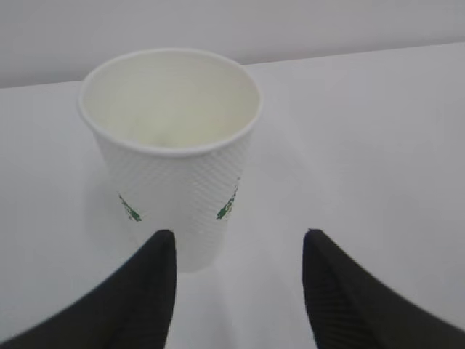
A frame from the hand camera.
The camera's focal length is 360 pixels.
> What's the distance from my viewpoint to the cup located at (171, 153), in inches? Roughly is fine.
about 5 inches
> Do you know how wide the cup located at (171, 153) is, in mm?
about 71 millimeters
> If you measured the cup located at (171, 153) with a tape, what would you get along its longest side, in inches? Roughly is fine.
about 4 inches
